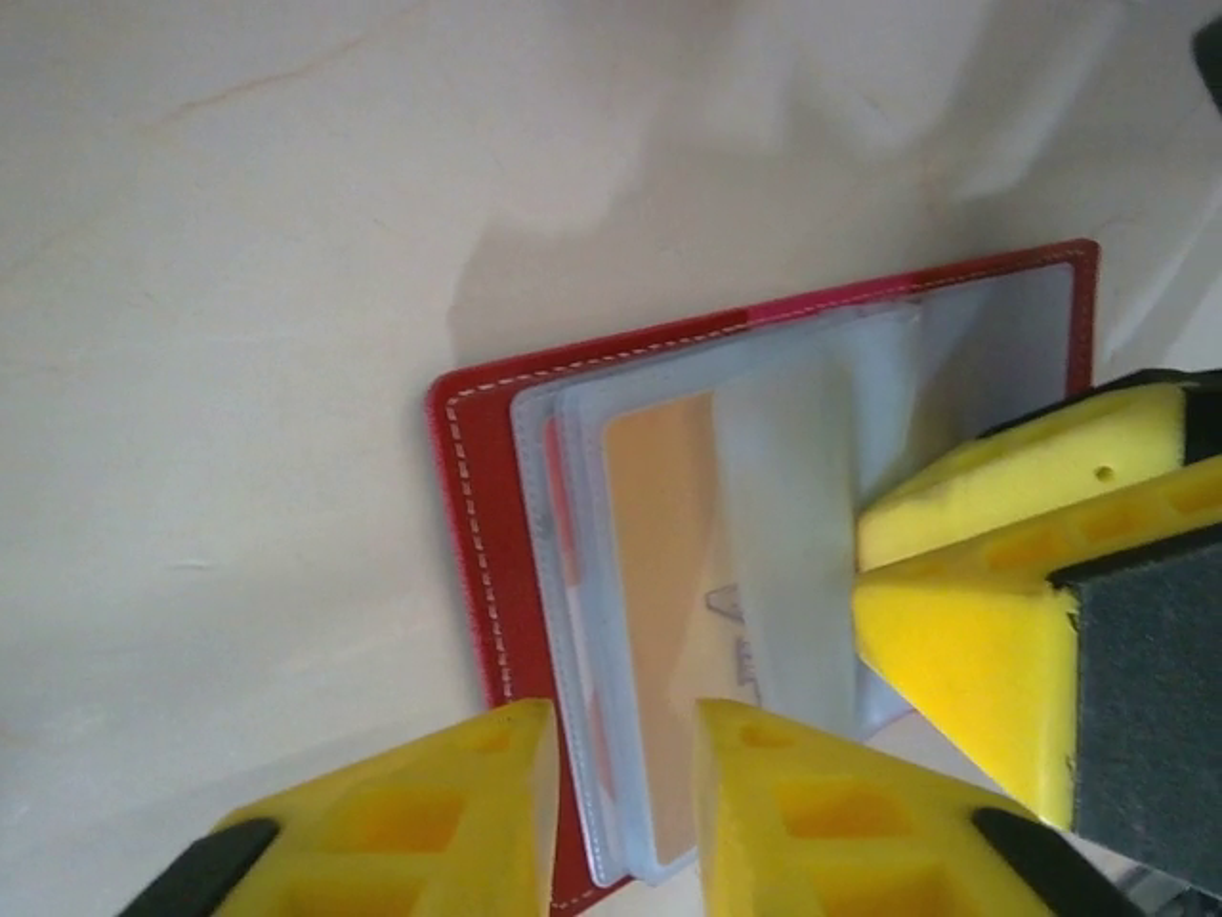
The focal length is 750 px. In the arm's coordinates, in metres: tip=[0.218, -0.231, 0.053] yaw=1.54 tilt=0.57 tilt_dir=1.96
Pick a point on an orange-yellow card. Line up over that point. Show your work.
Orange-yellow card: pixel (659, 612)
Spot straight below the gripper: (524, 638)
Offset right in the picture ≈ 0.023 m
Offset up in the picture ≈ 0.000 m
Picture right, in the arm's axes = (cos(yaw), sin(yaw)) = (cos(1.54), sin(1.54)) = (0.031, 1.000)
Picture up, in the arm's axes = (-sin(yaw), cos(yaw)) = (-1.000, 0.031)
Move = offset right × picture right + offset up × picture up = 0.023 × (0.031, 1.000) + 0.000 × (-1.000, 0.031) = (0.001, 0.023) m
New position = tip + move = (0.218, -0.231) + (0.001, 0.023) = (0.219, -0.208) m
Length of the move = √(0.001² + 0.023²) = 0.023 m
Lined up before the move (within 0.02 m)? 0.023 ≥ 0.02, so no
